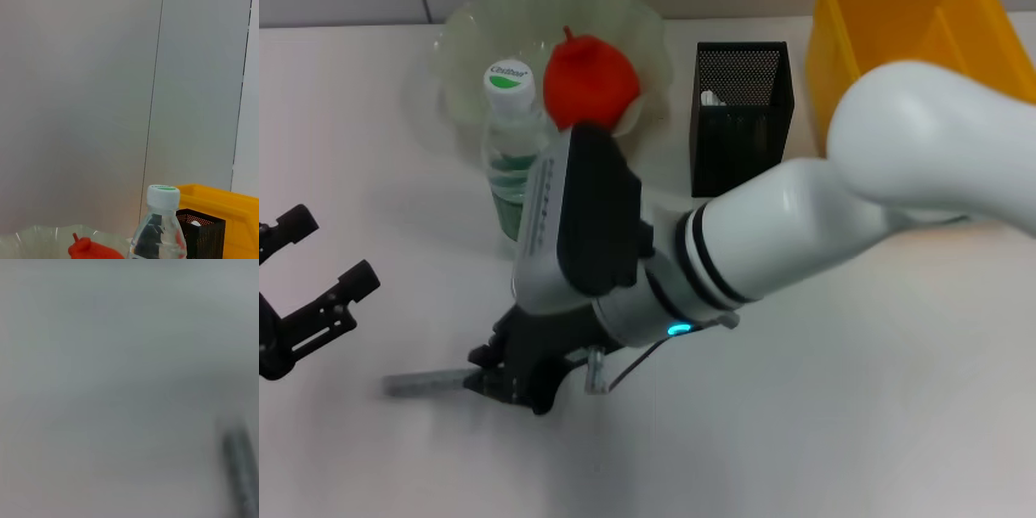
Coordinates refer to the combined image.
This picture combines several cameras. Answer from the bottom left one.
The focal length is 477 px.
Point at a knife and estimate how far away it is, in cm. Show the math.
Position in the image: (245, 478)
Edges: (228, 479), (258, 471)
Apparent size = sqrt((258 - 228)^2 + (479 - 471)^2) = 31 px
Physical size: about 1.6 cm
Depth = focal length * physical size / apparent size = 477 * 1.6 / 31 = 24.6 cm
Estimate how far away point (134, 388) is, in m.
0.282
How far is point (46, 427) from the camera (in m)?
0.265
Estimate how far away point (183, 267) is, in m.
0.362
